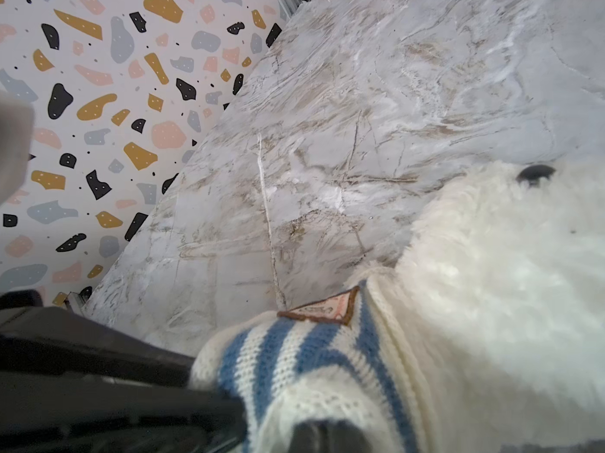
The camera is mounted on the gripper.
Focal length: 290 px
1. Kindly provide the distance between the surface at (538, 280) and the surface at (405, 421). Give it in centimeters.
approx. 6.8 cm
2. For this image, determine the depth of the surface at (337, 83). Give it in centimeters.
approx. 42.1 cm
3. the surface at (528, 212) vs the surface at (405, 421), which is further away
the surface at (528, 212)
4. which is nearer, the surface at (538, 280) or the surface at (283, 23)
the surface at (538, 280)
5. Tell me the distance between the camera and the surface at (567, 79). Give it in centimeters.
approx. 23.8 cm
6. Estimate how far from the lens the surface at (68, 335) is. Give it in centimeters.
approx. 10.6 cm
